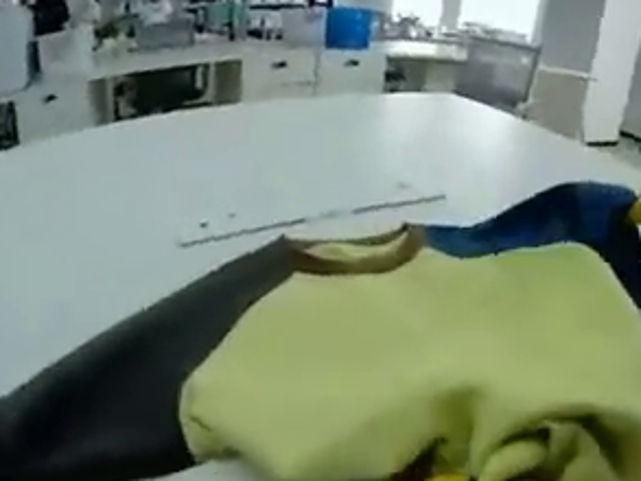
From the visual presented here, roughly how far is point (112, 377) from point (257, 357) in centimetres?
9.8

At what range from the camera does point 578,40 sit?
3.636 m

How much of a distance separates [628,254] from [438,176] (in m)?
0.305

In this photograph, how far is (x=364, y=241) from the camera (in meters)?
0.416

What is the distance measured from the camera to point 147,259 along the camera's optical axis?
1.319ft

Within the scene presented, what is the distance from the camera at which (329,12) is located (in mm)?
2635

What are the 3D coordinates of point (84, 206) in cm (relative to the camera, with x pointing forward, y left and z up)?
(52.2, 30.1, 4.7)

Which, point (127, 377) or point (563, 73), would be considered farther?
point (563, 73)

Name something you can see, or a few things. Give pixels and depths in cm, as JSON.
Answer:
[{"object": "thin pale strip", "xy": [307, 219], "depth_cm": 46.5}, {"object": "round worktop", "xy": [88, 243], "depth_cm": 43.6}, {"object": "tan collar", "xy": [357, 256], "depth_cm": 38.1}]

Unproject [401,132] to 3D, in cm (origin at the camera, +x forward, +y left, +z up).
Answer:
(76.8, -13.1, 18.5)

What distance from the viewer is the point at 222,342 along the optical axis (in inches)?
11.48

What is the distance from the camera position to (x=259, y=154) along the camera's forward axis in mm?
661

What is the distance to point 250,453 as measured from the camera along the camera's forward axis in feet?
0.675

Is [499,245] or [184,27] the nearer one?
[499,245]

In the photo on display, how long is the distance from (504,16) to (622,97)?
2056mm

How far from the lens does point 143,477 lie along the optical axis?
208mm

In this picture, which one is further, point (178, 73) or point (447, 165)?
point (178, 73)

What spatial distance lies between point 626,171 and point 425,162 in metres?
0.372
